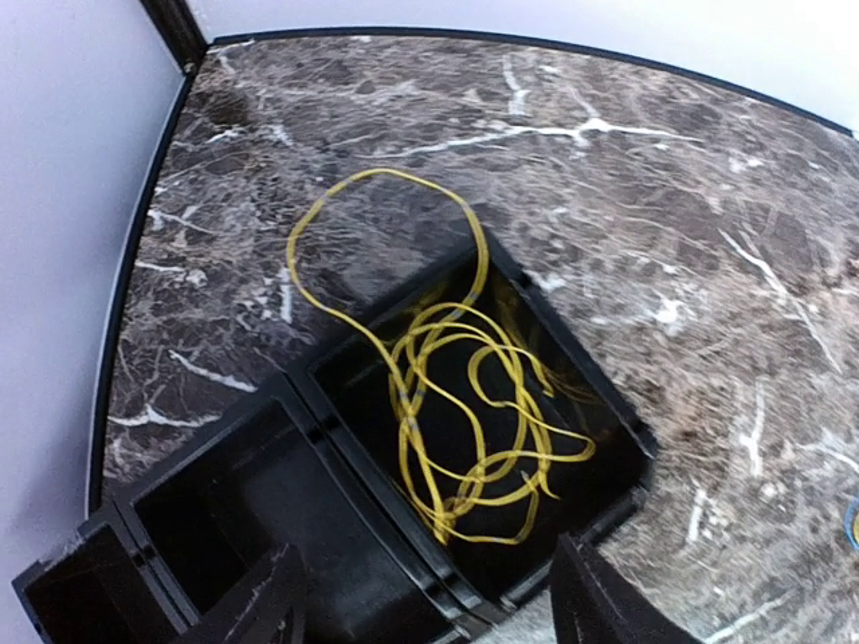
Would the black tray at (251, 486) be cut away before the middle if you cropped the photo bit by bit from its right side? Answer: No
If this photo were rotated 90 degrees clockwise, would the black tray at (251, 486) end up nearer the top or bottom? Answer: Top
